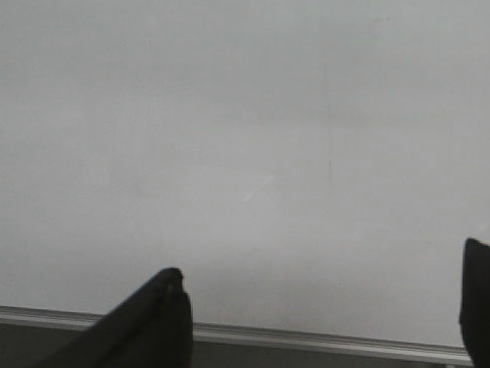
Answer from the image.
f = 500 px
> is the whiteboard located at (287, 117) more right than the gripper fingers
no
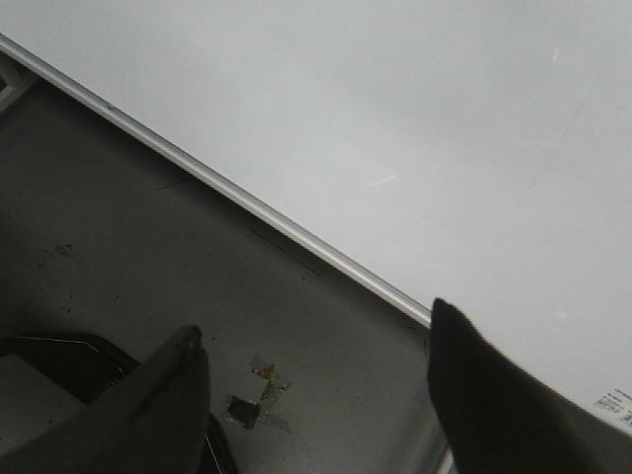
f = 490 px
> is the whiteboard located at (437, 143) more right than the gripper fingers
yes
